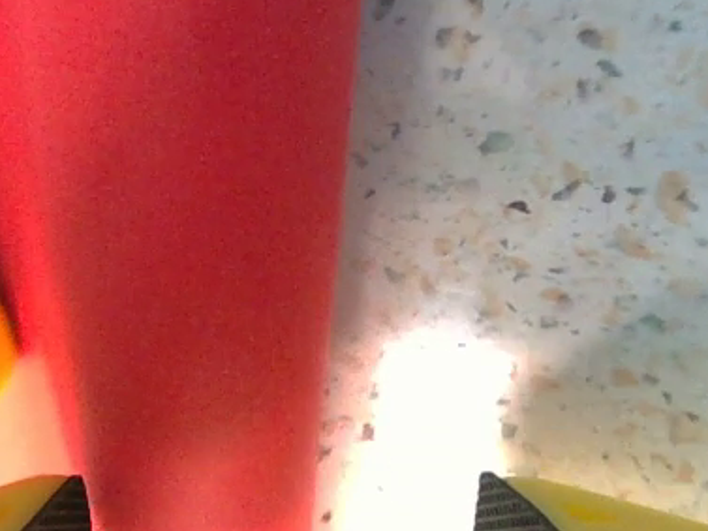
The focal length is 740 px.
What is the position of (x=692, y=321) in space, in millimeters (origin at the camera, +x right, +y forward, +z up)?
(38, 89, -6)

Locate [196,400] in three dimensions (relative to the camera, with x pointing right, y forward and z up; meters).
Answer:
(-0.021, 0.095, -0.018)

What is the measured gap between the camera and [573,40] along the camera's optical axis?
8.1 centimetres

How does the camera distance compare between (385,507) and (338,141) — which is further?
(385,507)

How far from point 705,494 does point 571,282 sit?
32 millimetres

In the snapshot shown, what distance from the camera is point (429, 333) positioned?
3.91 inches

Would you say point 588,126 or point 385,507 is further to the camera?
point 385,507

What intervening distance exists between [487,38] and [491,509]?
2.17 inches

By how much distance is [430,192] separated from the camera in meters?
0.092

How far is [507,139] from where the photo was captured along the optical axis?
0.285 ft

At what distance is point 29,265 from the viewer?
0.109 meters

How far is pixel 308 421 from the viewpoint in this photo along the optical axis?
0.100m

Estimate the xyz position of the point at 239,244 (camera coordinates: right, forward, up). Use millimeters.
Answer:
(-14, 88, 2)

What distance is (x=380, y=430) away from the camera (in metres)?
0.108

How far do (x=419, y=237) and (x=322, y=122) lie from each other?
2.1cm

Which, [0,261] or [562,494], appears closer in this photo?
[562,494]

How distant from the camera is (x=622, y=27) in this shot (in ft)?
0.259

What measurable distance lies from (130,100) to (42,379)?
5.8 centimetres

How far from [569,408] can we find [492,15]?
0.163 feet

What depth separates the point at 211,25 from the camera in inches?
3.09
